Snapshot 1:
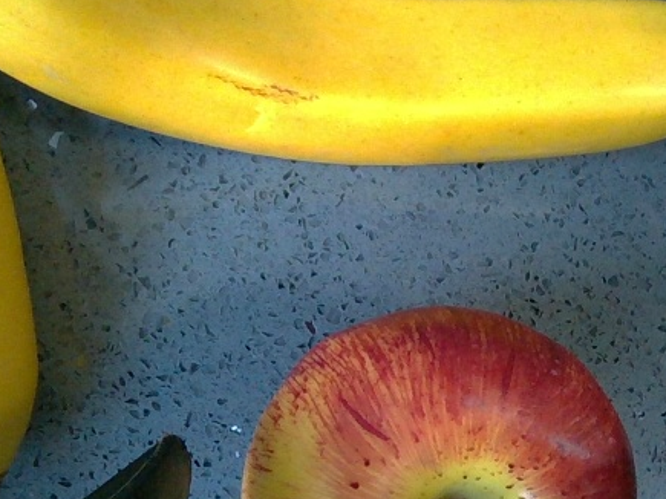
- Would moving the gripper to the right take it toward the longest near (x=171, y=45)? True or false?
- False.
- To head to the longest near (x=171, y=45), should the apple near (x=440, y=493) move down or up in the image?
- Up.
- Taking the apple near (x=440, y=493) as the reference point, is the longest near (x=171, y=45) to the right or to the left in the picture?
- Left.
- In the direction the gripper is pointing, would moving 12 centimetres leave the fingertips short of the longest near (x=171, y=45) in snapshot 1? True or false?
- False.
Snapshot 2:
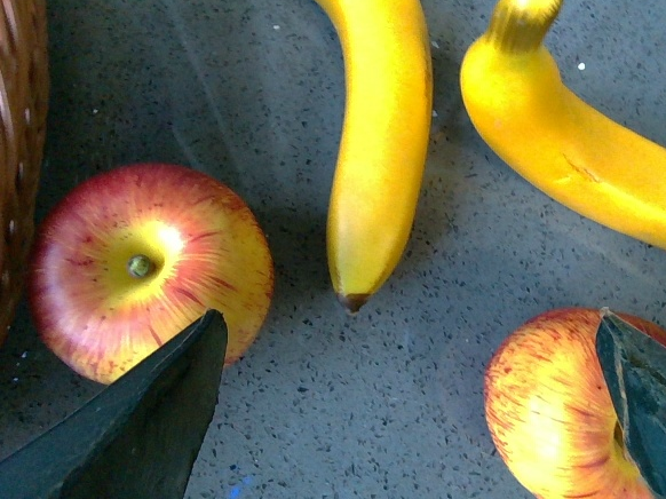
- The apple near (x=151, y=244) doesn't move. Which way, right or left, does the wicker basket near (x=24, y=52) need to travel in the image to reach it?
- Right.
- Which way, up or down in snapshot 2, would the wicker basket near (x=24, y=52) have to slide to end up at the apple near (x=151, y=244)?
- Down.
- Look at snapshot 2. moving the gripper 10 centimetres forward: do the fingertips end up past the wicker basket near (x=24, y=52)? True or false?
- True.
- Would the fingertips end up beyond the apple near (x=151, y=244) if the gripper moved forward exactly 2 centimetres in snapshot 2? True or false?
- False.
